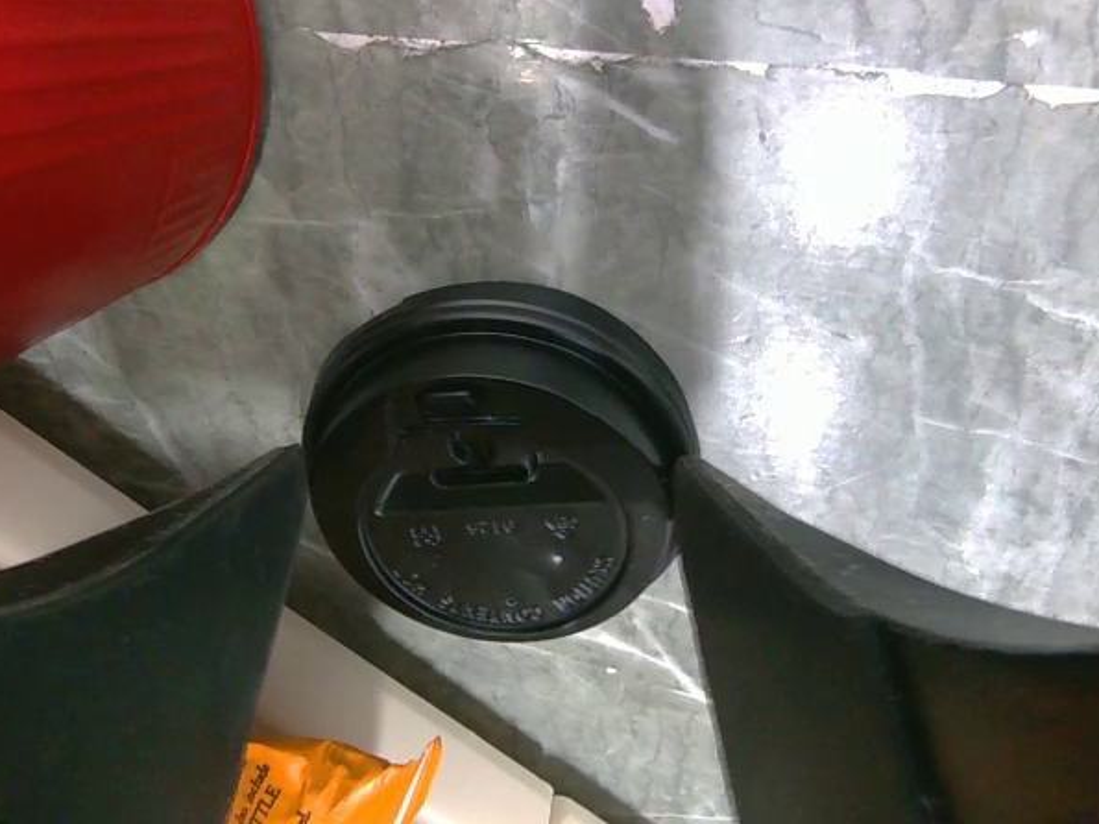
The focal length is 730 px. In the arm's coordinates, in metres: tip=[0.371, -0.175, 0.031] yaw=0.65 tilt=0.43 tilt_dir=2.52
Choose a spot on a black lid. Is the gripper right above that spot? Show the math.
Black lid: pixel (497, 435)
Going straight down, the gripper lands at: (489, 471)
Gap right in the picture ≈ 0.003 m
Gap up in the picture ≈ 0.013 m
Picture right, in the arm's axes = (cos(yaw), sin(yaw)) = (cos(0.65), sin(0.65)) = (0.796, 0.605)
Picture up, in the arm's axes = (-sin(yaw), cos(yaw)) = (-0.605, 0.796)
Move = gap right · picture right + gap up · picture up = 0.003 · (0.796, 0.605) + 0.013 · (-0.605, 0.796) = (-0.005, 0.012) m
New position = tip + move = (0.371, -0.175) + (-0.005, 0.012) = (0.366, -0.163) m
Distance to move = √((-0.005)² + 0.012²) = 0.013 m
Lined up (within 0.02 m)? 0.013 < 0.02, so yes
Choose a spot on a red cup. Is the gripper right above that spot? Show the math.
Red cup: pixel (96, 67)
Going straight down, the gripper lands at: (489, 471)
Gap right in the picture ≈ -0.045 m
Gap up in the picture ≈ 0.077 m
Picture right, in the arm's axes = (cos(yaw), sin(yaw)) = (cos(0.65), sin(0.65)) = (0.796, 0.605)
Picture up, in the arm's axes = (-sin(yaw), cos(yaw)) = (-0.605, 0.796)
Move = gap right · picture right + gap up · picture up = -0.045 · (0.796, 0.605) + 0.077 · (-0.605, 0.796) = (-0.082, 0.034) m
New position = tip + move = (0.371, -0.175) + (-0.082, 0.034) = (0.289, -0.141) m
Distance to move = √((-0.082)² + 0.034²) = 0.089 m
Lined up (within 0.02 m)? 0.089 ≥ 0.02, so no
